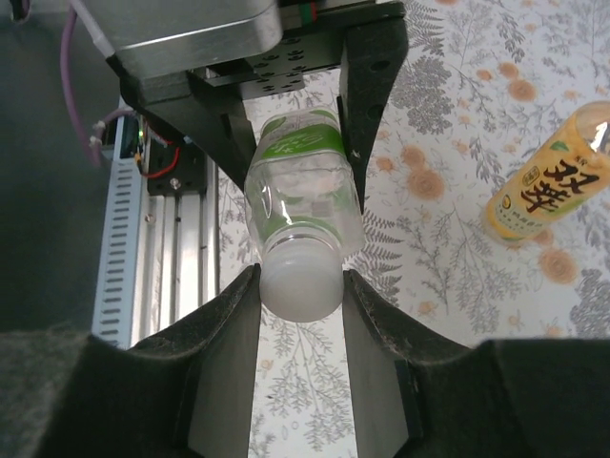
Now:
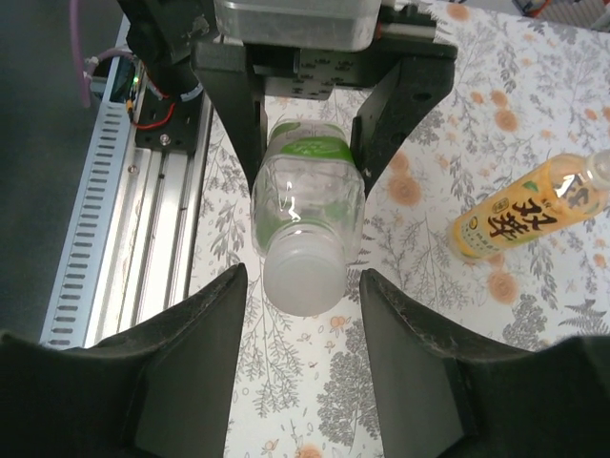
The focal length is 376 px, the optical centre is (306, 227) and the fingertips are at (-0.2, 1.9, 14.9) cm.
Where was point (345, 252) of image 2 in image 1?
[339, 251]
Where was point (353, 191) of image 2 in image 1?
[339, 181]
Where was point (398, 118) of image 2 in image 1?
[367, 93]
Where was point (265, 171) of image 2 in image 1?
[250, 181]
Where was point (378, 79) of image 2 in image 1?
[339, 56]
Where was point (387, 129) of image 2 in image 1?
[359, 106]
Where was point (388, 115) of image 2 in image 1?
[355, 92]
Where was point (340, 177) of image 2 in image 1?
[324, 169]
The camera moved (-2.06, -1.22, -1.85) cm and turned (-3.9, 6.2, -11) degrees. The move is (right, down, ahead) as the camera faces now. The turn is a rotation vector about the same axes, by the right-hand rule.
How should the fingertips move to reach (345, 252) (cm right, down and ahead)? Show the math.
In image 1: (339, 251)
Lens distortion: small
With the camera's turn undone = (339, 251) rotated by (3.9, -6.2, 11) degrees = (296, 227)
Disparity in x = 296 - 345 = -49 px
Pixels from centre = 296 - 306 = -10 px
Depth = (focal length · move right - pixels from centre · move ahead) / disparity = (376 · (-2.06) - (-10) · (-1.85)) / (-49) = (-774.56 - 18.5) / (-49) = -793.06 / (-49) = 16.2 cm
Right of the camera = (x - centre x) · depth / focal length = (345 - 306) · 16.2 / 376 = 1.7 cm
Down from the camera = (y - centre y) · depth / focal length = (252 - 227) · 16.2 / 376 = 1.1 cm
From the fingertips = (right, down, depth) - fingertips = (1.7, 1.1, 16.2) - (-0.2, 1.9, 14.9) = (1.9, -0.8, 1.3) cm
Would the fingertips close on that exact spot? maybe
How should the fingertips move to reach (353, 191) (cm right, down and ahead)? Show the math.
In image 1: (339, 181)
Lens distortion: small
With the camera's turn undone = (339, 181) rotated by (3.9, -6.2, 11) degrees = (309, 159)
Disparity in x = 309 - 353 = -44 px
Pixels from centre = 309 - 306 = 3 px
Depth = (focal length · move right - pixels from centre · move ahead) / disparity = (376 · (-2.06) - 3 · (-1.85)) / (-44) = (-774.56 - (-5.55)) / (-44) = -769.01 / (-44) = 17.5 cm
Right of the camera = (x - centre x) · depth / focal length = (353 - 306) · 17.5 / 376 = 2.2 cm
Down from the camera = (y - centre y) · depth / focal length = (191 - 227) · 17.5 / 376 = -1.7 cm
From the fingertips = (right, down, depth) - fingertips = (2.2, -1.7, 17.5) - (-0.2, 1.9, 14.9) = (2.4, -3.6, 2.6) cm
Would the fingertips close on that exact spot? no
